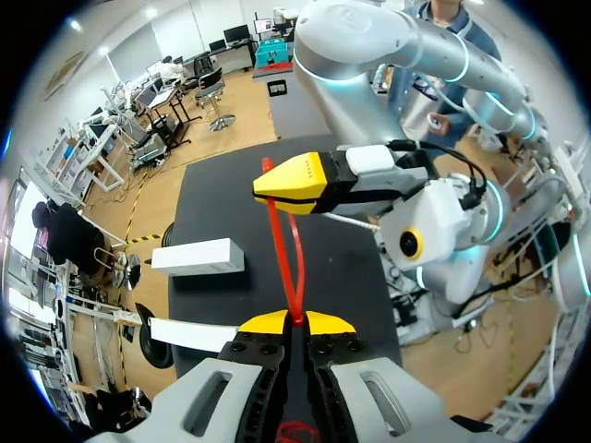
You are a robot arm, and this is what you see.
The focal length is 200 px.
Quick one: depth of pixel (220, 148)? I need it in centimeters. 200.6 centimeters
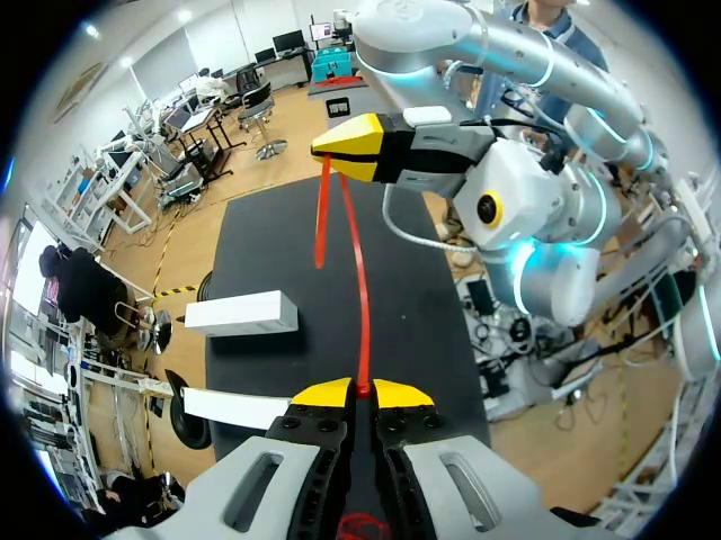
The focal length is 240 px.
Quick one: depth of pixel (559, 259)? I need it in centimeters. 21.3 centimeters
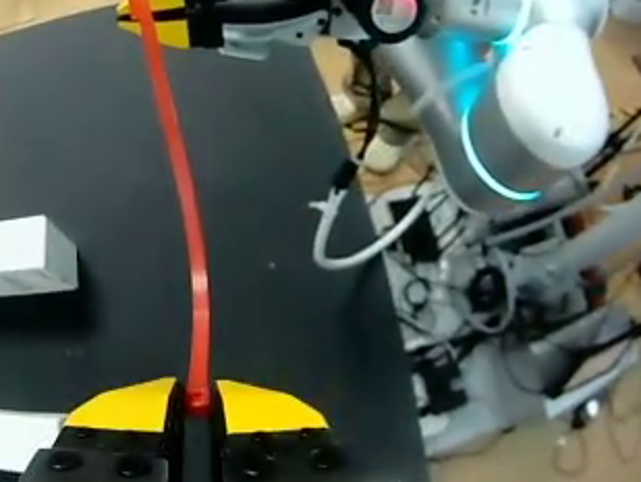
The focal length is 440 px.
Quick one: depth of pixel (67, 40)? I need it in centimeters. 62.4 centimeters
